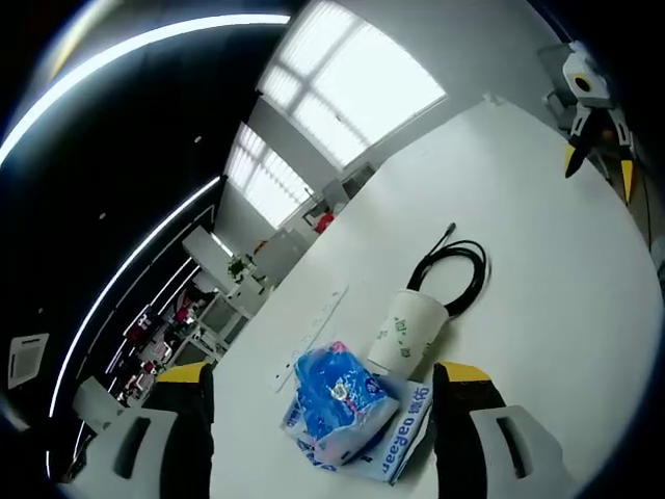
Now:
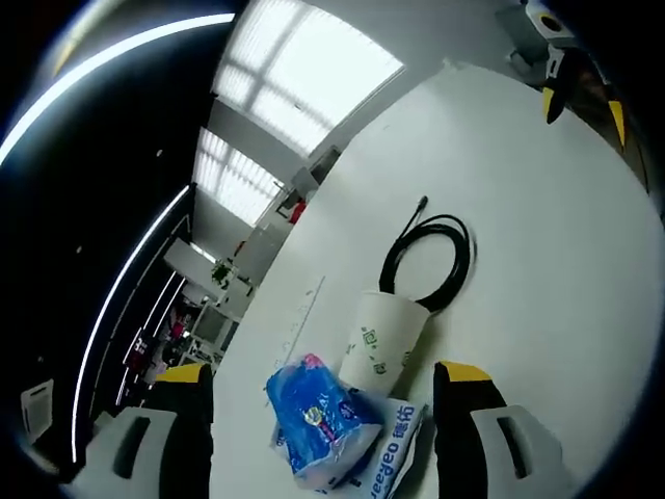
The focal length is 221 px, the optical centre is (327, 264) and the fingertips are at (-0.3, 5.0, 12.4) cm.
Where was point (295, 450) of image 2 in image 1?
[321, 418]
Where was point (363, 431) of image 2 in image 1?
[386, 404]
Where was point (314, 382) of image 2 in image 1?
[341, 364]
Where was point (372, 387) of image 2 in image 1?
[397, 368]
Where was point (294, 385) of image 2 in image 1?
[322, 366]
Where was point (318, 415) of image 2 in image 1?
[343, 391]
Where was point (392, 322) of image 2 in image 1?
[420, 315]
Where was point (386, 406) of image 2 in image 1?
[404, 388]
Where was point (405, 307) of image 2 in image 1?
[432, 305]
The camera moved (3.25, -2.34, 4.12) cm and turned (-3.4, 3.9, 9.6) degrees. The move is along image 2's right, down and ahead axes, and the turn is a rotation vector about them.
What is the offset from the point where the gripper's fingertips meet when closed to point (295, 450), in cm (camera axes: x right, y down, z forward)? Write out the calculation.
Same point in image 1: (321, 418)
Lens distortion: too large to triangulate
Estimated depth ≈ 13.9 cm
Right of the camera ≈ -2.7 cm
Down from the camera ≈ 16.1 cm
From the fingertips = (right, down, depth) − fingertips = (-2.7, 16.1, 13.9) − (-0.3, 5.0, 12.4) = (-2.4, 11.1, 1.5) cm
If I closed now, would that point be between the fingertips? no
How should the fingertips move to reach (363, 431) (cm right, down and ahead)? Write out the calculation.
Same point in image 1: (386, 404)
Lens distortion: too large to triangulate
Estimated depth ≈ 13.4 cm
Right of the camera ≈ 2.8 cm
Down from the camera ≈ 13.1 cm
From the fingertips = (right, down, depth) − fingertips = (2.8, 13.1, 13.4) − (-0.3, 5.0, 12.4) = (3.1, 8.1, 1.0) cm
If I closed now, would that point be between the fingertips? no
